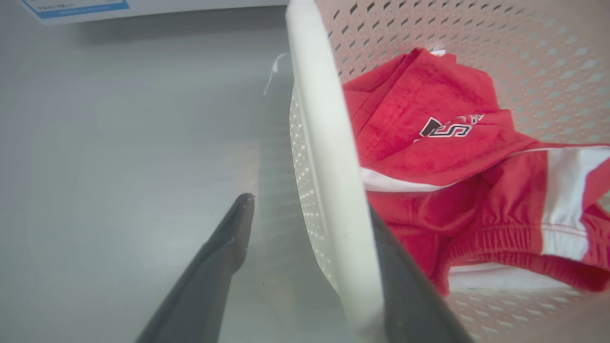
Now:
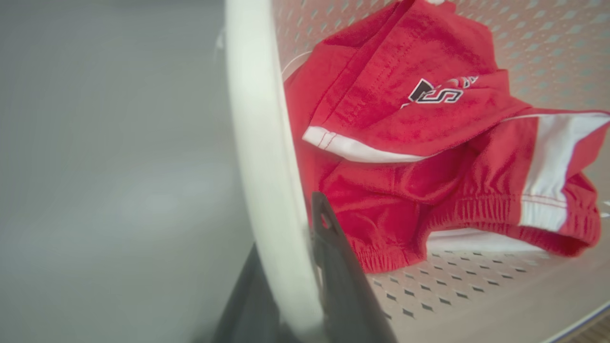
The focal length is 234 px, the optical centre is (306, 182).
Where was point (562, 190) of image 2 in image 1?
[581, 220]
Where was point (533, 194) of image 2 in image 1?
[553, 223]
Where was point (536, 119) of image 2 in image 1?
[545, 152]
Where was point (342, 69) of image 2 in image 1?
[358, 109]
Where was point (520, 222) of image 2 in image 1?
[543, 251]
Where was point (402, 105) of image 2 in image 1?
[414, 141]
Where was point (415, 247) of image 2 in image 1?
[437, 281]
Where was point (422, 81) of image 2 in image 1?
[431, 119]
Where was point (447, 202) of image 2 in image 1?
[466, 232]
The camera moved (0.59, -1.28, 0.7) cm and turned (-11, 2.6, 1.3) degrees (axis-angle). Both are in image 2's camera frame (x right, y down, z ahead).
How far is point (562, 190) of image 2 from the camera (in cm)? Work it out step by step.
Same point in image 1: (581, 220)
Lens distortion: too large to triangulate
Depth by eye ≈ 12.8 cm
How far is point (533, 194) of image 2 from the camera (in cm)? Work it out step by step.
Same point in image 1: (553, 223)
Lens distortion: too large to triangulate
Depth by eye ≈ 13.1 cm
